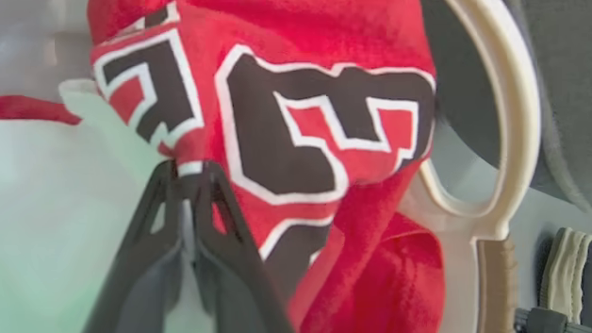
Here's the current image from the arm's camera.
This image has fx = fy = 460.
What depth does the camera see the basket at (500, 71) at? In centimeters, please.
15.2 centimeters
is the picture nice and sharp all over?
no, it's rather soft and blurry, especially toward the left side.
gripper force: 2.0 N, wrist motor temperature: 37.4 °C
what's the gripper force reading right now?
the gripper force reads 2.0 N.
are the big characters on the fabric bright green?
no, black with white outlines
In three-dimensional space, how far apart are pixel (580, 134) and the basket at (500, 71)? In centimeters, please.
19.1 centimeters
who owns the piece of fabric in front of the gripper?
i can't tell who owns it from a photo.
